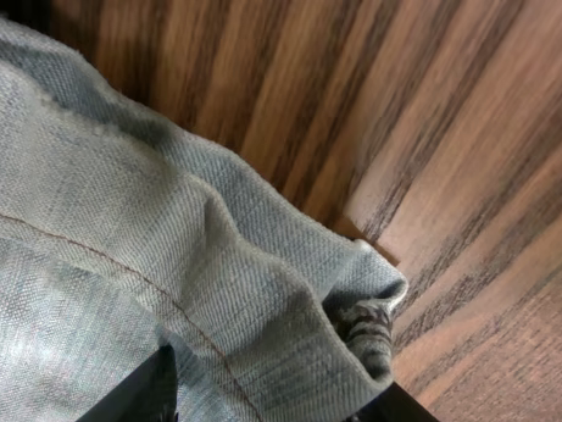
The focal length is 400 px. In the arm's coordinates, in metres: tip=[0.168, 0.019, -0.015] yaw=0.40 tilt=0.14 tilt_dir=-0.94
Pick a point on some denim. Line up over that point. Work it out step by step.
Denim: pixel (89, 242)
Going straight down, the gripper lands at: (260, 361)
Offset right in the image ~ -0.030 m
Offset up in the image ~ 0.040 m
Image right, in the arm's axes = (cos(yaw), sin(yaw)) = (cos(0.40), sin(0.40)) = (0.921, 0.389)
Image up, in the arm's axes = (-sin(yaw), cos(yaw)) = (-0.389, 0.921)
Move = offset right * image right + offset up * image up = -0.030 * (0.921, 0.389) + 0.040 * (-0.389, 0.921) = (-0.043, 0.025) m
Target = tip + move = (0.168, 0.019) + (-0.043, 0.025) = (0.125, 0.044) m
Length of the move = sqrt((-0.043)**2 + 0.025**2) = 0.050 m
Lined up already (within 0.02 m)? 0.050 >= 0.02, so no
